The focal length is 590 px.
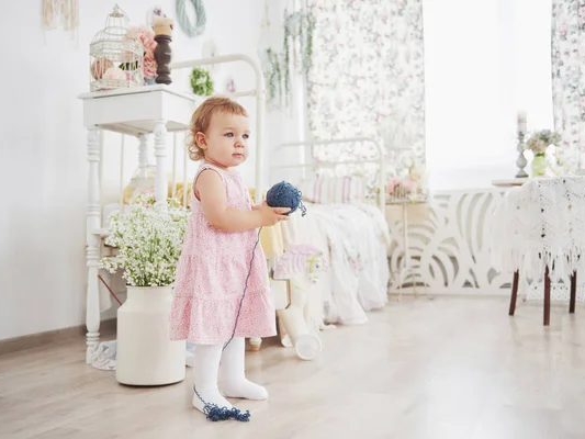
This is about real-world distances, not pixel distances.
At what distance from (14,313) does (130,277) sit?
0.81 m

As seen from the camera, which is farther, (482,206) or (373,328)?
(482,206)

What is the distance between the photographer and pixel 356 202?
3783 millimetres

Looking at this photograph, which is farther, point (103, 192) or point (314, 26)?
point (314, 26)

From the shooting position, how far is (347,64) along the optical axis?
4.34m

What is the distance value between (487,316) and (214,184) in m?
2.02

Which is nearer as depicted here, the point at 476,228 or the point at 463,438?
the point at 463,438

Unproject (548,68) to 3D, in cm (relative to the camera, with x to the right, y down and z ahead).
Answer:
(170, -101, 392)

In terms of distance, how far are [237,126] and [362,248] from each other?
5.93ft

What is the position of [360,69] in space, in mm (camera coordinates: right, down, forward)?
(494, -1086, 4298)

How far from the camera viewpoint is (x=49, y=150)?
8.22 ft

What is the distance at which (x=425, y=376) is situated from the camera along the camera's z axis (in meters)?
1.75

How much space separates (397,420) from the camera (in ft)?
4.37

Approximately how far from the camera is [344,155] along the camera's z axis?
14.2ft

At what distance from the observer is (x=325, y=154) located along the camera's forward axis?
4413 millimetres

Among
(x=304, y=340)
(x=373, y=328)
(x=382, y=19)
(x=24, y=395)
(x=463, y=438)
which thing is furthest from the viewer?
(x=382, y=19)

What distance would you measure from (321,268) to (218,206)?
3.34ft

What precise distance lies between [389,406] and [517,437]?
34 centimetres

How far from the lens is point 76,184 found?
2646 millimetres

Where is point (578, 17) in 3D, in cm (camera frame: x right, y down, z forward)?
(180, -127, 369)

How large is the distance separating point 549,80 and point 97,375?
340 cm

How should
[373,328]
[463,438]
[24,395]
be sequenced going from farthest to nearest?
[373,328], [24,395], [463,438]

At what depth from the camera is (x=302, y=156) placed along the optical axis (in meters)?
4.59
